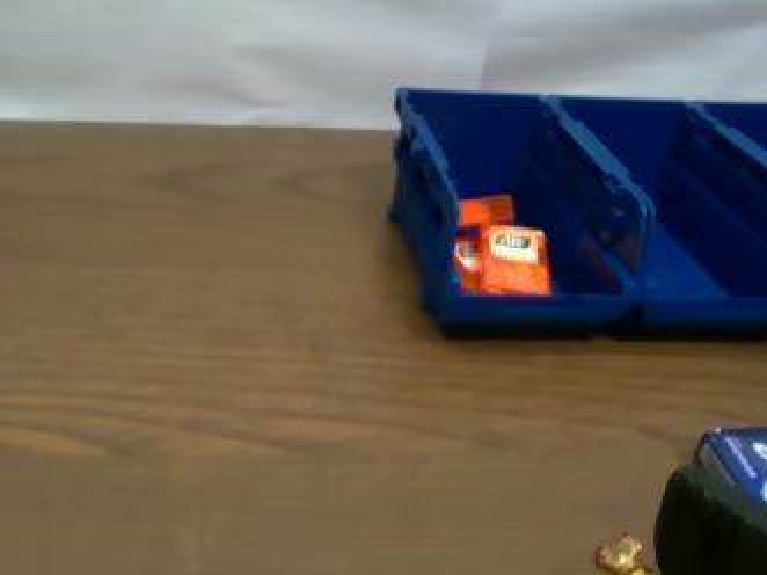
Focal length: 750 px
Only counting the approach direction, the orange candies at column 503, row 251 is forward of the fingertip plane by 0.300 m.
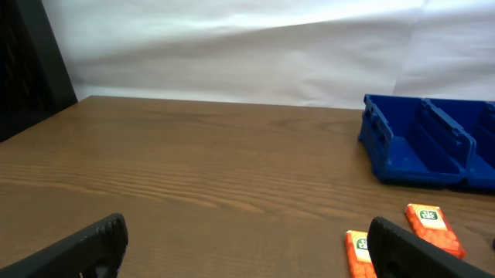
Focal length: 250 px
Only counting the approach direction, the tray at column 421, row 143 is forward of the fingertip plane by 0.313 m.
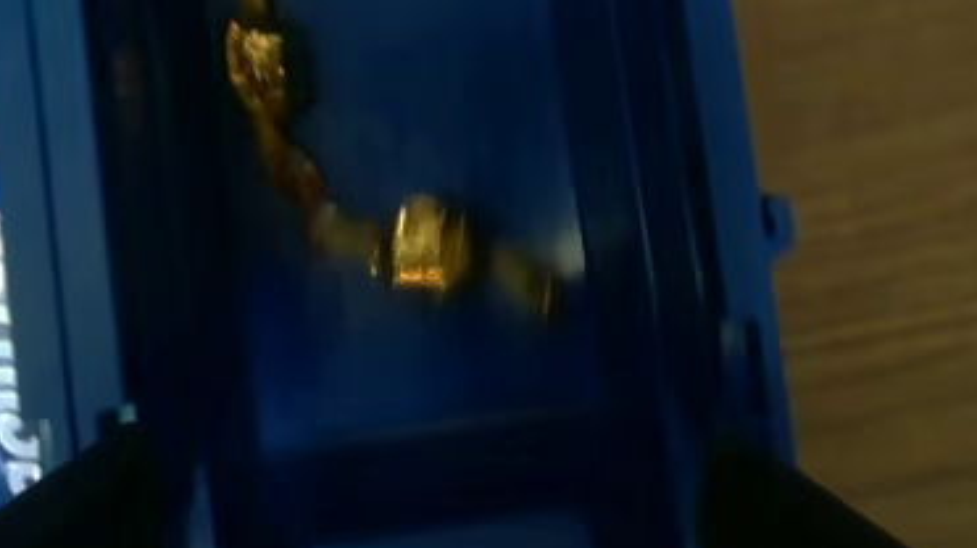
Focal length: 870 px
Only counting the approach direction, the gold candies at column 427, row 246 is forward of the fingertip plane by 0.084 m.
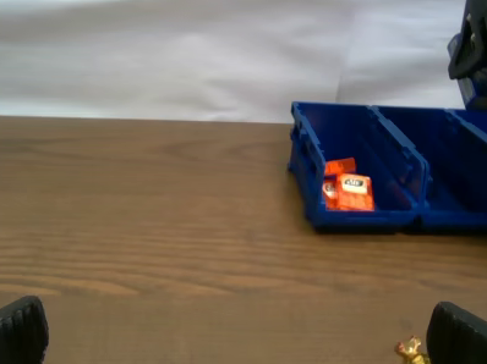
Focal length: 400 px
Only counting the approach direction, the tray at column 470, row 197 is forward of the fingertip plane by 0.328 m.
